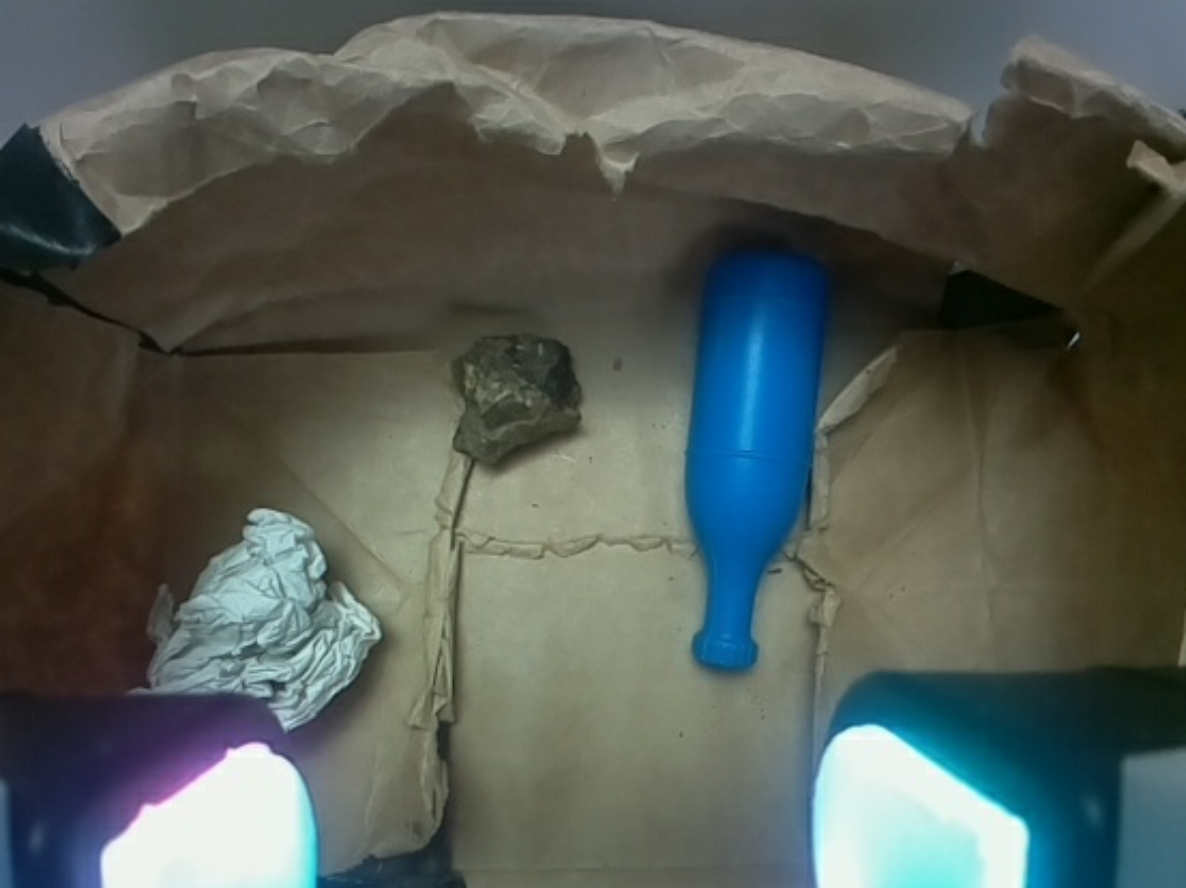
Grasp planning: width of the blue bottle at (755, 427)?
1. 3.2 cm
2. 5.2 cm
1
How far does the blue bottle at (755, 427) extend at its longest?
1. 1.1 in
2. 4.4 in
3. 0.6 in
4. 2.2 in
2
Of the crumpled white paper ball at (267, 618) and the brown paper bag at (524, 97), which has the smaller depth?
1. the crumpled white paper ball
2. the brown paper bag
2
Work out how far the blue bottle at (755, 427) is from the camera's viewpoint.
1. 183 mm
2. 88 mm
1
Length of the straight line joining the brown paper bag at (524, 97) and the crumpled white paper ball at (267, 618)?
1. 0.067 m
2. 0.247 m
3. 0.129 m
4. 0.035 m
3
